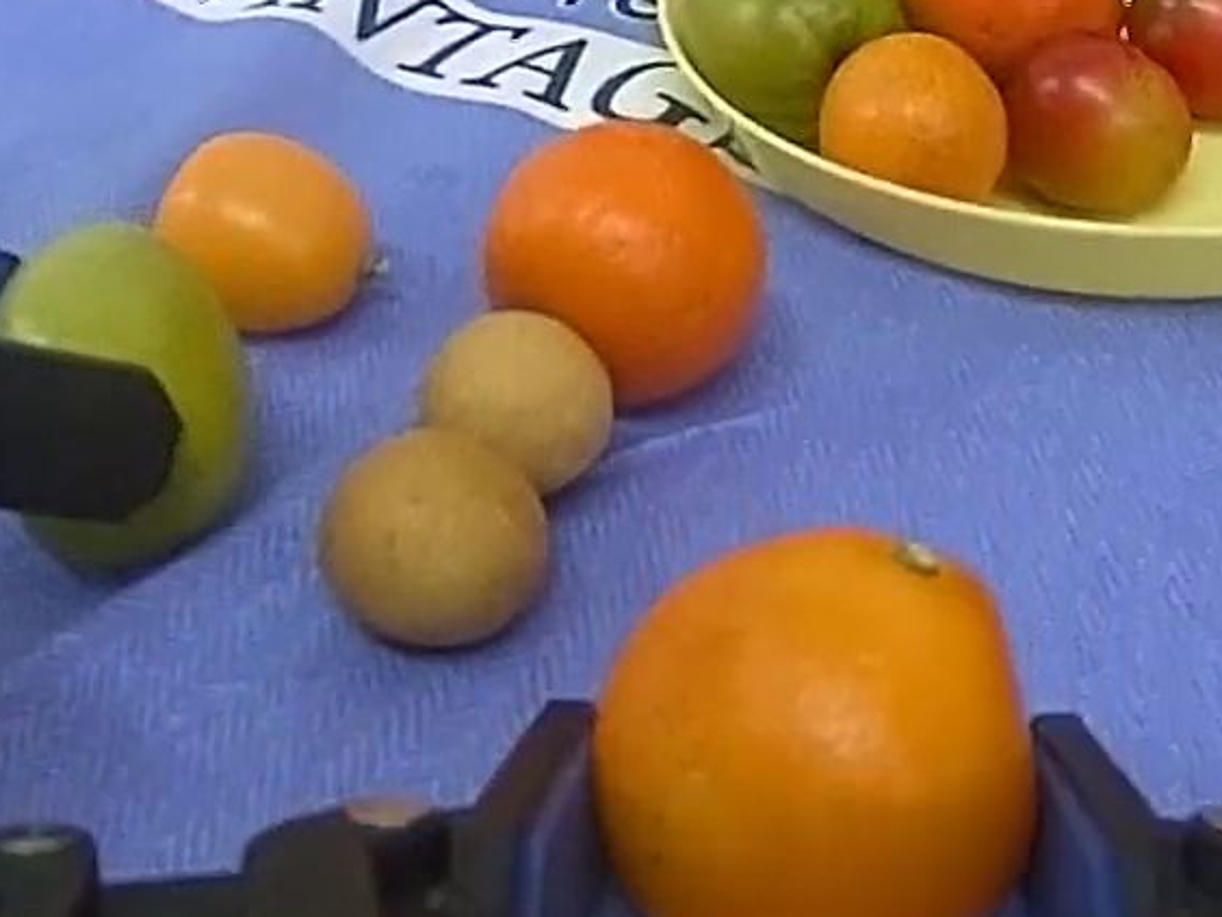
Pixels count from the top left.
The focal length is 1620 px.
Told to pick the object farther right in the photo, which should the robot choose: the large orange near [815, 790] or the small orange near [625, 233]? The large orange.
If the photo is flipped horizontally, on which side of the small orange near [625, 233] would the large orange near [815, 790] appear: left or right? Left.
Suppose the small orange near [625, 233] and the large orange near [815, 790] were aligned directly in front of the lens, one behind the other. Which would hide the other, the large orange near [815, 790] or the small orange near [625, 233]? The large orange.
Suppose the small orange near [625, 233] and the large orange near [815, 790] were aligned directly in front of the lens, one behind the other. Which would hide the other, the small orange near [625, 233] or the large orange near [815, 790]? The large orange.
